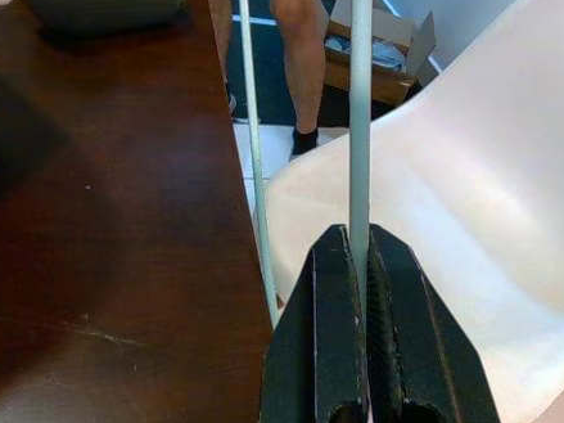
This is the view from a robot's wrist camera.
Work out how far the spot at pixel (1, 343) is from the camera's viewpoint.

Roughly 0.180 m.

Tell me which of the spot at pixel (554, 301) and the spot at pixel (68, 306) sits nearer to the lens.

The spot at pixel (68, 306) is nearer the lens.

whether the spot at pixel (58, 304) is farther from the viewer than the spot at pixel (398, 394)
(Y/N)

Y

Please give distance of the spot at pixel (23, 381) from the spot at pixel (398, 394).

~0.145 m

